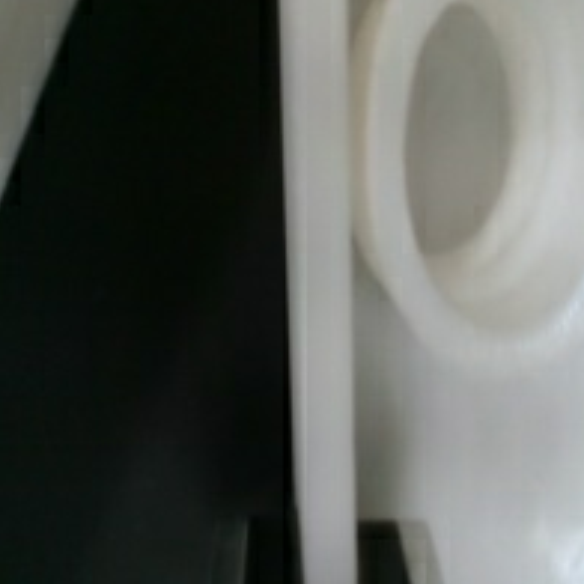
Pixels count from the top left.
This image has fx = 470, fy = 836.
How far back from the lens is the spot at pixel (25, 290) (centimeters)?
The depth is 9.9 cm.
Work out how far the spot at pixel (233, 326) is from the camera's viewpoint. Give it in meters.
Estimated at 0.105 m.
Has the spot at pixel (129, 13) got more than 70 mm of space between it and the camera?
Yes
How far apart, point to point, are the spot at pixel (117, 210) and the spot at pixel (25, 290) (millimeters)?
Around 22 mm.
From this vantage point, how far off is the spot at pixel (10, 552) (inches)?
Depth: 4.1 in.
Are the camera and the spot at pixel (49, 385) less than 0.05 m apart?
No
